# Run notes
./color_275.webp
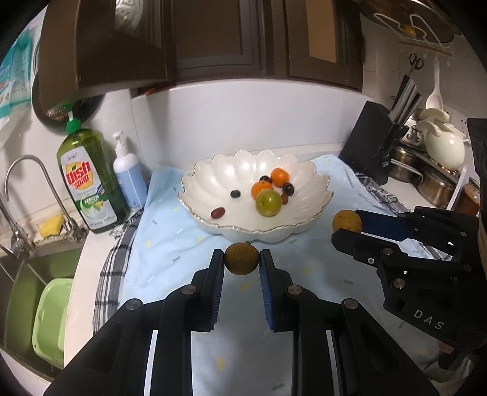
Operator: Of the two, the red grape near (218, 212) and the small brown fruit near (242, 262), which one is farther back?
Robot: the red grape
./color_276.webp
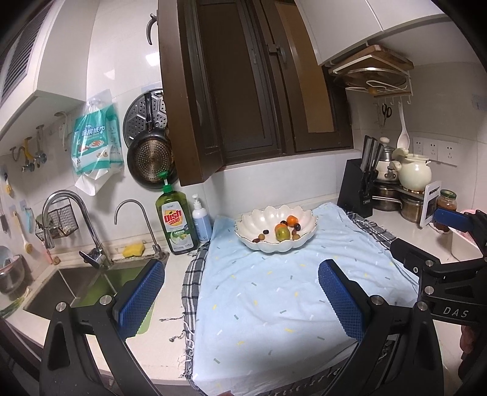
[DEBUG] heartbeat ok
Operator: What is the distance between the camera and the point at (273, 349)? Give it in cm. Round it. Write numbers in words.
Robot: twenty-six centimetres
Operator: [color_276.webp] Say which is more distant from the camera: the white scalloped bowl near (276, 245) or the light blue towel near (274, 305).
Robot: the white scalloped bowl
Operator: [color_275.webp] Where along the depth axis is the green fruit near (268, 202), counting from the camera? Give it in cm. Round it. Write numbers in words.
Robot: thirty-three centimetres
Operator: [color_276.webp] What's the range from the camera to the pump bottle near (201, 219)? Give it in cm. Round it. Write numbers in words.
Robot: sixty-seven centimetres
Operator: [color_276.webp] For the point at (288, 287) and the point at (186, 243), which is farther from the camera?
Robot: the point at (186, 243)
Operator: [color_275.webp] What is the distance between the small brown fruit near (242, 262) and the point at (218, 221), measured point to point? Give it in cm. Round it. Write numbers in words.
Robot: twenty-three centimetres
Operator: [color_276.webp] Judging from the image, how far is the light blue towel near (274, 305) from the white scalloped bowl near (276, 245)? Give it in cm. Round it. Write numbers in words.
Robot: eighteen centimetres
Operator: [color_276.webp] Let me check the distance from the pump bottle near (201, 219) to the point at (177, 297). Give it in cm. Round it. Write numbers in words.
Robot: thirty centimetres
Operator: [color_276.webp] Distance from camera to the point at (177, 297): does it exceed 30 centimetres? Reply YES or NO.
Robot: YES
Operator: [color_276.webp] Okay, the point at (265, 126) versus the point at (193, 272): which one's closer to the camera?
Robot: the point at (193, 272)
